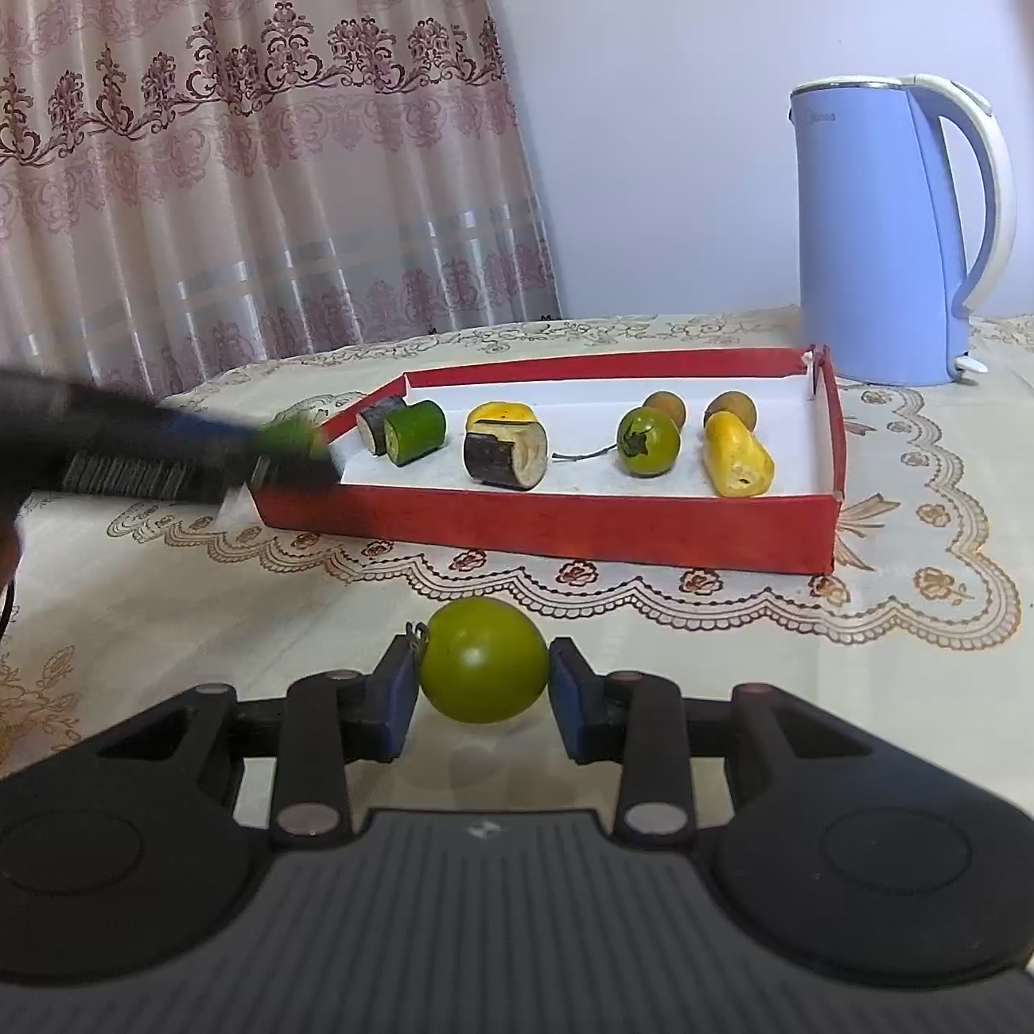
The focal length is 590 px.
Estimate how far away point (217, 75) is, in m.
0.839
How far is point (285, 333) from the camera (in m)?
1.135
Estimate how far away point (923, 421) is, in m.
0.294
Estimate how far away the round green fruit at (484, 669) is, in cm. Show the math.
Physical size ≈ 2.9 cm
Endpoints: (479, 723), (491, 598)
Apparent size = √((491 − 479)² + (723 − 598)²) = 126 px
Depth = focal length × physical size ÷ apparent size = 590 × 2.9 ÷ 126 = 13.6 cm
